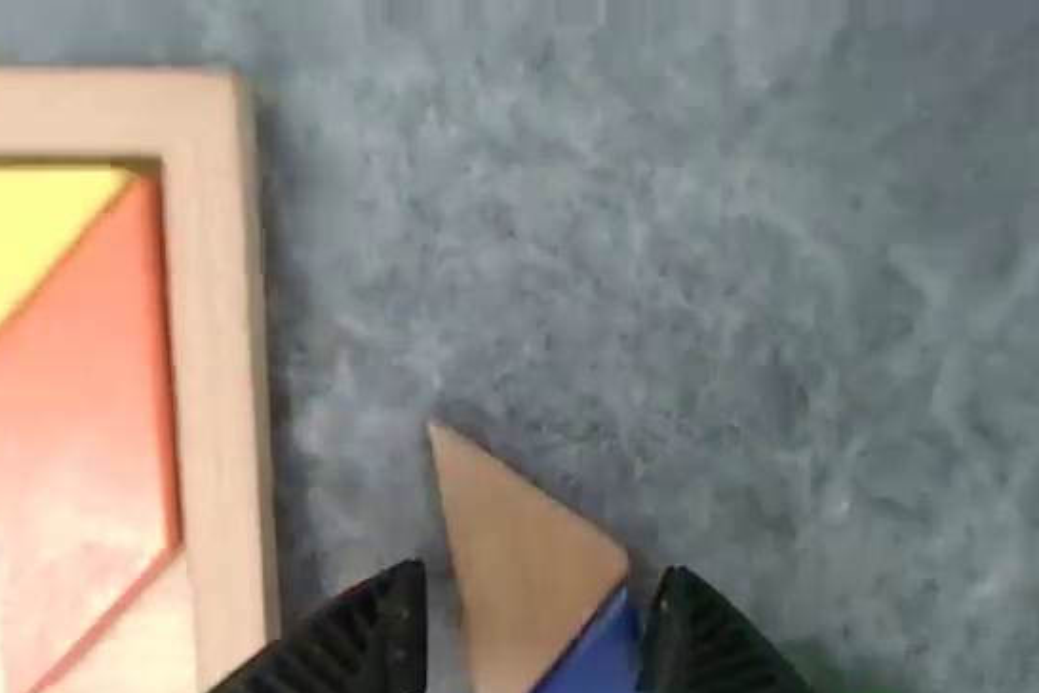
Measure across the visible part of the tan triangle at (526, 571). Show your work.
True span ≈ 2.3 cm
Opposite edges: (459, 583), (626, 554)
Span in pixels = √((626 - 459)² + (583 - 554)²) = 169 px
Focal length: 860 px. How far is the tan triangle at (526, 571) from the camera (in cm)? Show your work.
Distance = focal length × true span / span in pixels = 860 × 2.3 / 169 = 11.7 cm
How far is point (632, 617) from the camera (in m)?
0.119
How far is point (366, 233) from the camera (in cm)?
11.4
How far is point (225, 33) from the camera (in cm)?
10.9
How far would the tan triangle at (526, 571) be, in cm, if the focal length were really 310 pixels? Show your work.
Distance = focal length × true span / span in pixels = 310 × 2.3 / 169 = 4.2 cm
